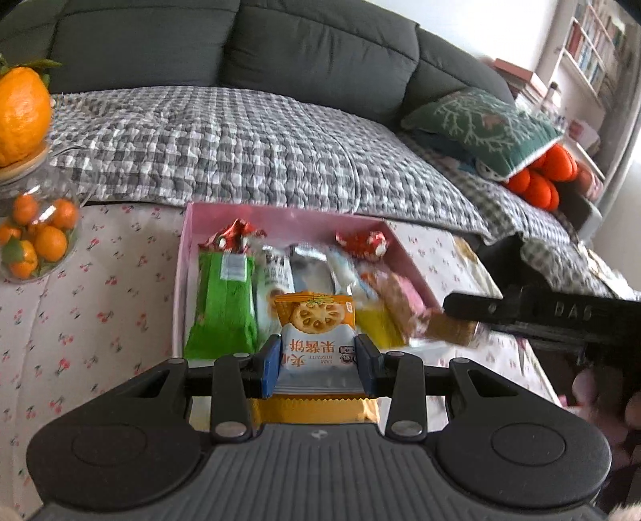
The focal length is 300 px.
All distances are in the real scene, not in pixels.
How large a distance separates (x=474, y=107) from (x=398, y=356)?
2.920ft

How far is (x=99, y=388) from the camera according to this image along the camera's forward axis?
0.18 metres

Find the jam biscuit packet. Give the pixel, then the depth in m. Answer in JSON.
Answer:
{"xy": [316, 332], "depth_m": 0.149}

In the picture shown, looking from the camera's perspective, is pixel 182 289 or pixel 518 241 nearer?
pixel 182 289

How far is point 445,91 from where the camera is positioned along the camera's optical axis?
0.84 m

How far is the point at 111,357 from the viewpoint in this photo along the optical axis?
0.659 feet

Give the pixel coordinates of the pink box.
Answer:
(182, 280)

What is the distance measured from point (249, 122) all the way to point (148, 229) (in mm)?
267

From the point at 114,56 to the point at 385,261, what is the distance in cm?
86.6

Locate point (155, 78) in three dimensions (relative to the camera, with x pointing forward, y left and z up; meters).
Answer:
(0.584, 0.432, 0.516)

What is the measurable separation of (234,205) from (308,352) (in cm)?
23.0

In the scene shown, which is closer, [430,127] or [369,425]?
[369,425]

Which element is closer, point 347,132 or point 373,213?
point 373,213

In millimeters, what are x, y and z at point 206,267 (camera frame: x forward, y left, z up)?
(245, 95, 4)

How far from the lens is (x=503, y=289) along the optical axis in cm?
65.1

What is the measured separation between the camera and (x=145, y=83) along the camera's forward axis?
0.58 metres

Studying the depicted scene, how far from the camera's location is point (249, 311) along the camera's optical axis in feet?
0.74

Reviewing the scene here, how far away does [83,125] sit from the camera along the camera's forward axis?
13.58 inches

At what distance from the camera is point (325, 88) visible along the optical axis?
726 millimetres
